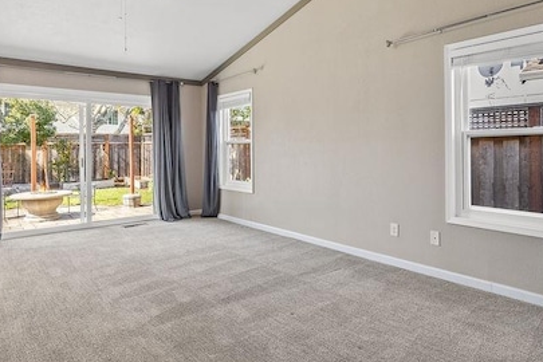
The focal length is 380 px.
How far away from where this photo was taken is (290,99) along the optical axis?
16.0 ft

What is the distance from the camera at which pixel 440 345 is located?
2.36 metres

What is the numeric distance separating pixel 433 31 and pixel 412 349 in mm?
2559

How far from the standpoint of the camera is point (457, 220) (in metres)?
3.29

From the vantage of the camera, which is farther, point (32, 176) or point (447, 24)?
point (32, 176)

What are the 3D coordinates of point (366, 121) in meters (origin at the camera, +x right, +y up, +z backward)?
(0.99, 0.63, -3.92)

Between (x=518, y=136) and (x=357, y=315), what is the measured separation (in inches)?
76.4

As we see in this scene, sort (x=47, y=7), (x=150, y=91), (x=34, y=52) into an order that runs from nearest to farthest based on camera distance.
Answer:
(x=47, y=7) < (x=34, y=52) < (x=150, y=91)

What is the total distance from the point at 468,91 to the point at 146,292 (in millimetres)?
3208

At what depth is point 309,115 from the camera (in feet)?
15.2

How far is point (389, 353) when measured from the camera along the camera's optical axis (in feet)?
7.45

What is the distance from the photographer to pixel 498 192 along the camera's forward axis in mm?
3229

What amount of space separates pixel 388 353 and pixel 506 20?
8.43ft

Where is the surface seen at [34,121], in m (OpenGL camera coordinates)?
(-3.35, 0.86, -5.32)

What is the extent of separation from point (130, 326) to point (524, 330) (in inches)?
100

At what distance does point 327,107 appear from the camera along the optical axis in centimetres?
435

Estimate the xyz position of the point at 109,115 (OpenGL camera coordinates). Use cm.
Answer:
(-255, 104, -591)

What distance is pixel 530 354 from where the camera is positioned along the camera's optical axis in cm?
224

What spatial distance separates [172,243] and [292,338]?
2.74 meters

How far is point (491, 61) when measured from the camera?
9.82ft

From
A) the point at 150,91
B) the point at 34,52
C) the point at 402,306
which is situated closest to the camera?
the point at 402,306

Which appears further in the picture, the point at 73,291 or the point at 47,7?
the point at 47,7

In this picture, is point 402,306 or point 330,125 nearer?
point 402,306
